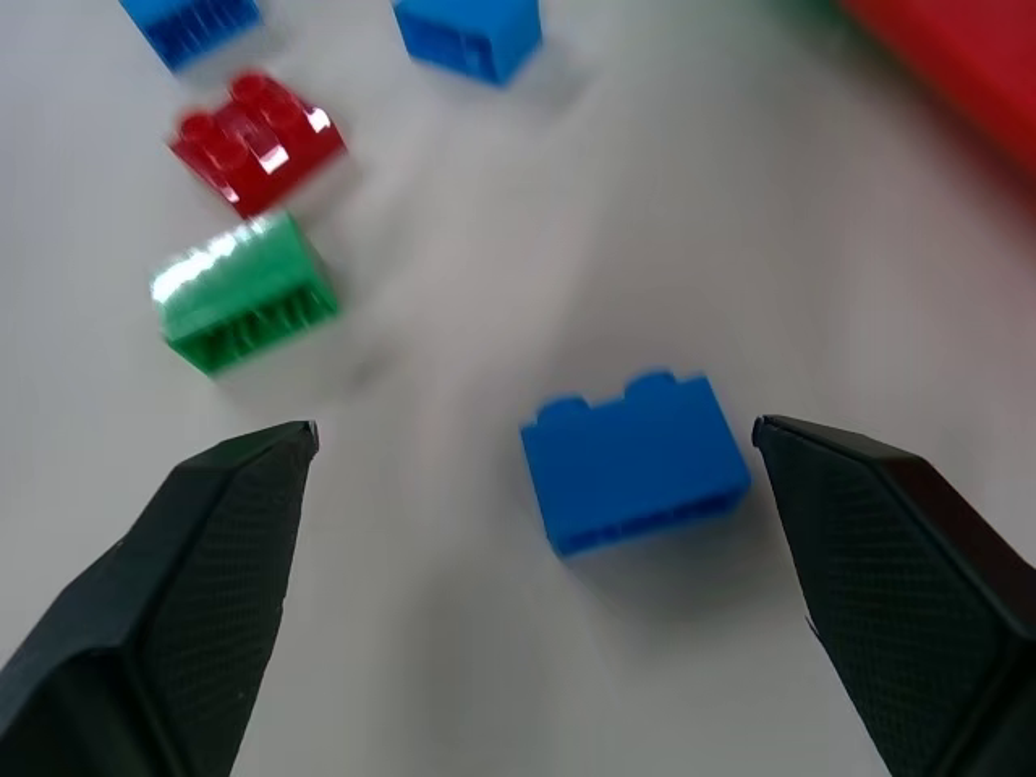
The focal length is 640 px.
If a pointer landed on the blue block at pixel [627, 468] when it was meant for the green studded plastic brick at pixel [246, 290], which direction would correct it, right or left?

Left

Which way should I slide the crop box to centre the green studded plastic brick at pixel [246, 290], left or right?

Left

